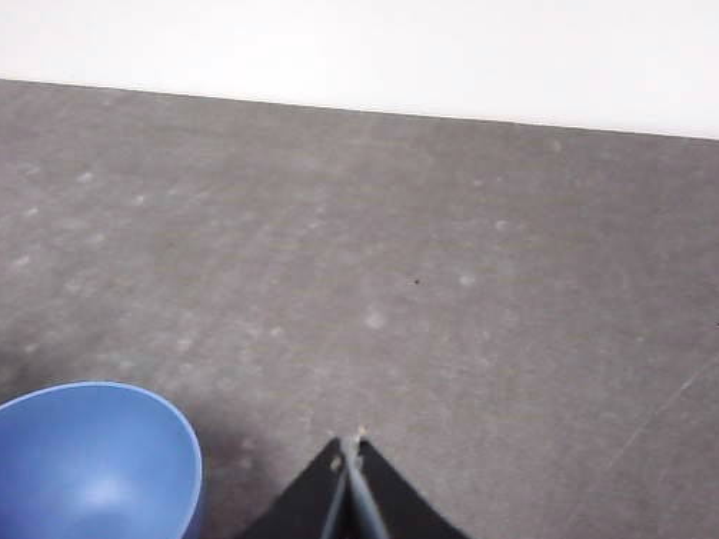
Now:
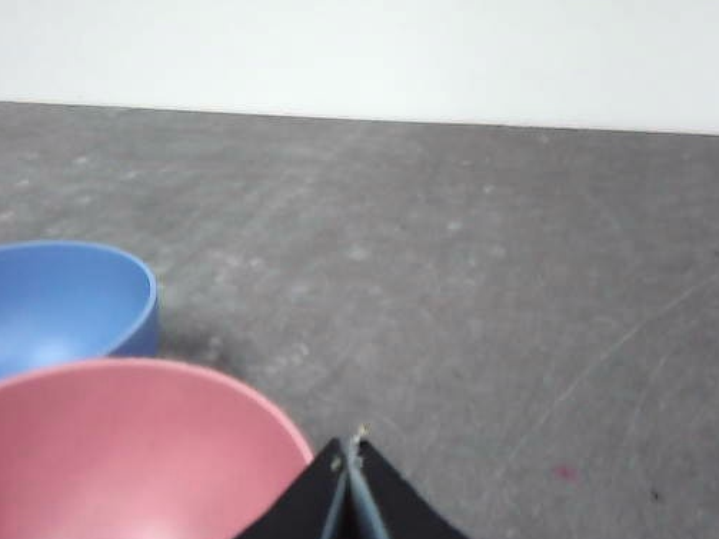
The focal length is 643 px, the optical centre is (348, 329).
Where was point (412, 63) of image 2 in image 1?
[421, 56]
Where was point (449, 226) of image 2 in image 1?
[462, 281]
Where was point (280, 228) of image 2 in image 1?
[297, 281]
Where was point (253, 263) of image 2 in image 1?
[274, 334]
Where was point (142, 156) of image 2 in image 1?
[147, 171]
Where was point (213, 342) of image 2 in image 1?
[246, 444]
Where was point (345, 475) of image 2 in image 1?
on the gripper
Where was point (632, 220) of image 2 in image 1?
[642, 274]
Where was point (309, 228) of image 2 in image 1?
[325, 281]
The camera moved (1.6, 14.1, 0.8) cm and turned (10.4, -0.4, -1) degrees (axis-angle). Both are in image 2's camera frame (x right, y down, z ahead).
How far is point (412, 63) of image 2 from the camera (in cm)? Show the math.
In image 1: (421, 56)
Lens distortion: small
With the camera's turn undone = (421, 56) rotated by (-10.4, 0.4, 1) degrees = (425, 186)
Shift in y = 186 - 63 = 123 px
Pixels from centre = 186 - 329 = -143 px
Depth = (focal length · move down - pixels from centre · move ahead) / shift = (643 · 14.1 - (-143) · 0.8) / 123 = (9066.3 - (-114.4)) / 123 = 9180.7 / 123 = 74.6 cm
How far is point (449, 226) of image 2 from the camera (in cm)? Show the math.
In image 1: (462, 281)
Lens distortion: small
With the camera's turn undone = (462, 281) rotated by (-10.4, 0.4, 1) degrees = (467, 400)
Shift in y = 400 - 226 = 174 px
Pixels from centre = 400 - 329 = 71 px
Depth = (focal length · move down - pixels from centre · move ahead) / shift = (643 · 14.1 - 71 · 0.8) / 174 = (9066.3 - 56.8) / 174 = 9009.5 / 174 = 51.8 cm
